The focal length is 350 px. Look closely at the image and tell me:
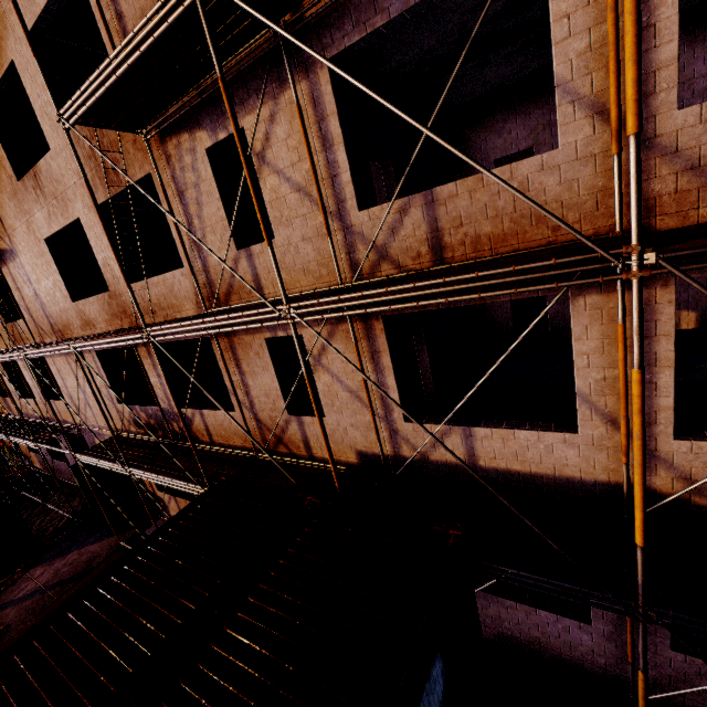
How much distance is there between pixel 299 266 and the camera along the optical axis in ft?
22.8

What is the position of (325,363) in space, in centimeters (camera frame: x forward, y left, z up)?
(750, 60, -22)

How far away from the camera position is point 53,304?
43.8 feet

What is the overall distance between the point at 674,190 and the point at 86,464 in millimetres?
20693

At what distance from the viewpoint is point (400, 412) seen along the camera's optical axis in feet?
22.8

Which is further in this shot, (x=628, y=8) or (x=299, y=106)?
(x=299, y=106)

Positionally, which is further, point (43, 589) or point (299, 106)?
point (43, 589)

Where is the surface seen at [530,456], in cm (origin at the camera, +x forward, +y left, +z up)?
(592, -297, -173)

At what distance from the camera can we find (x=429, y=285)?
13.5ft

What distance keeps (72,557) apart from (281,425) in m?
12.2

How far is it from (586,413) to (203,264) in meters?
8.20

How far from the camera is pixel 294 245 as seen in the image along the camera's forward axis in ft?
22.4

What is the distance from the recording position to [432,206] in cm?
531

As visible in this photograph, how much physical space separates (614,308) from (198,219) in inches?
315

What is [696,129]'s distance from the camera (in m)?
3.72

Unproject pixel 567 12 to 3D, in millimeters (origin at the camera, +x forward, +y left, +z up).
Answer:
(3898, -2357, 3758)

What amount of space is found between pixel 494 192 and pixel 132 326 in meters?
10.8

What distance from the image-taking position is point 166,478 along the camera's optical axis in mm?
9445

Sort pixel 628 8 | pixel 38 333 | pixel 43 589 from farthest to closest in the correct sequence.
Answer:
pixel 38 333 → pixel 43 589 → pixel 628 8

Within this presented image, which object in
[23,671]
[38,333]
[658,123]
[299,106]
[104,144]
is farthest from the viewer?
[38,333]

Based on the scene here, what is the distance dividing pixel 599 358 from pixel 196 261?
8301 millimetres

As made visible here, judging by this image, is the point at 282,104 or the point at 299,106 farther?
the point at 282,104

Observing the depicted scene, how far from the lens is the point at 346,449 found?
8094mm
